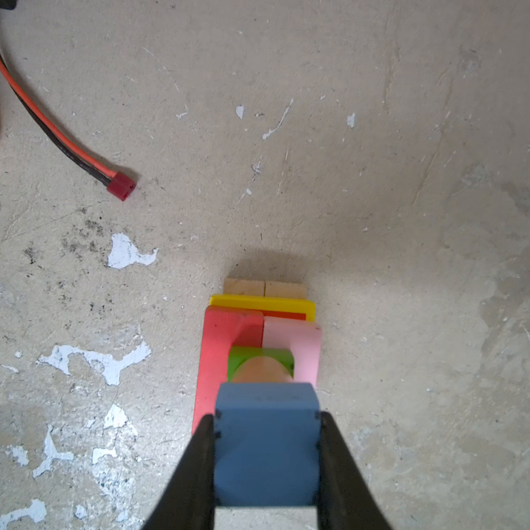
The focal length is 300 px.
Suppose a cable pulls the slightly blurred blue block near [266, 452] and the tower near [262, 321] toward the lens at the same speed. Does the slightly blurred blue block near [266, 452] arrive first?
yes
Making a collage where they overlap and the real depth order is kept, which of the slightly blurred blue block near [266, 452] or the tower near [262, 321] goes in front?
the slightly blurred blue block
